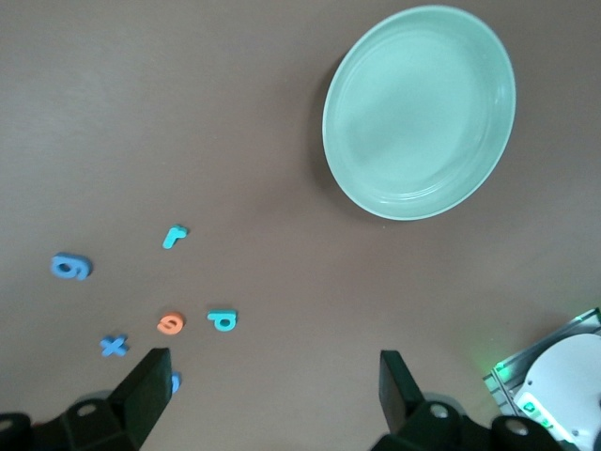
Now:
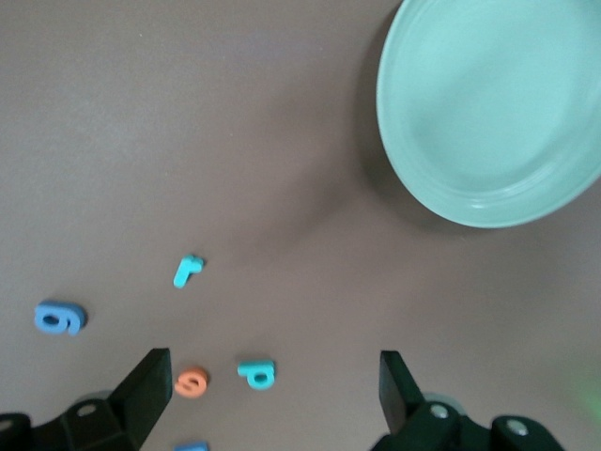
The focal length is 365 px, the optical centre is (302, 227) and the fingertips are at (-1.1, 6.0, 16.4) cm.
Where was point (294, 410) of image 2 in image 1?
[249, 349]
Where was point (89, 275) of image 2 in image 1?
[97, 235]
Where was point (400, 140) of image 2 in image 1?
[338, 151]
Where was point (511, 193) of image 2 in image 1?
[419, 195]
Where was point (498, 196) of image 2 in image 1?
[409, 197]
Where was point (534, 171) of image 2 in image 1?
[437, 181]
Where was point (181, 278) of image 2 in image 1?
[169, 242]
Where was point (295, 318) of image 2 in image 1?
[254, 278]
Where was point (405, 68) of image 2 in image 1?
[345, 100]
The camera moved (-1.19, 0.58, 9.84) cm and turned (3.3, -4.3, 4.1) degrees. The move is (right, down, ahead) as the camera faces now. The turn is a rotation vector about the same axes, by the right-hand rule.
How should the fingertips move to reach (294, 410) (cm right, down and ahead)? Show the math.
In image 1: (249, 349)
Lens distortion: small
Corrected for the turn = (249, 349) rotated by (-3.3, 4.3, -4.1) degrees = (286, 374)
Shift in y = 374 − 410 = -36 px
Pixels from centre = 374 − 227 = 147 px
Depth = (focal length × move down − pixels from centre × move ahead) ÷ shift = (365 × 0.58 − 147 × 9.84) ÷ (-36) = (211.7 − 1446.48) ÷ (-36) = -1234.78 ÷ (-36) = 34.3 cm
Right of the camera ≈ -0.8 cm
Down from the camera ≈ 17.3 cm
From the fingertips = (right, down, depth) − fingertips = (-0.8, 17.3, 34.3) − (-1.1, 6.0, 16.4) = (0.3, 11.3, 17.9) cm
Between the fingers? no
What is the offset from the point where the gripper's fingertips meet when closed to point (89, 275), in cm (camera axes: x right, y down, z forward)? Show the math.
In image 1: (97, 235)
Lens distortion: small
Corrected for the turn = (97, 235) rotated by (-3.3, 4.3, -4.1) degrees = (133, 269)
Shift in x = 133 − 89 = 44 px
Pixels from centre = 133 − 302 = -169 px
Depth = (focal length × move right − pixels from centre × move ahead) ÷ shift = (365 × (-1.19) − (-169) × 9.84) ÷ 44 = (-434.35 − (-1662.96)) ÷ 44 = 1228.61 ÷ 44 = 27.9 cm
Right of the camera ≈ -16.4 cm
Down from the camera ≈ 3.8 cm
From the fingertips = (right, down, depth) − fingertips = (-16.4, 3.8, 27.9) − (-1.1, 6.0, 16.4) = (-15.3, -2.2, 11.5) cm
Between the fingers? no
